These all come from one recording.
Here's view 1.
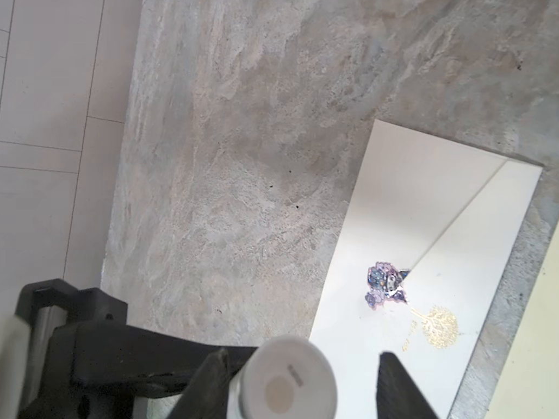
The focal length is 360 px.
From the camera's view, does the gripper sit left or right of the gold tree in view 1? left
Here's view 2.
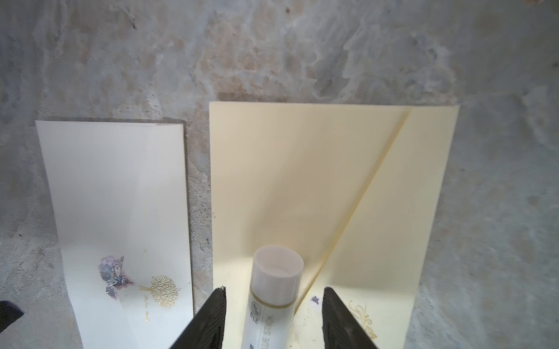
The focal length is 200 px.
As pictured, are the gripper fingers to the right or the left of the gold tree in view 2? right
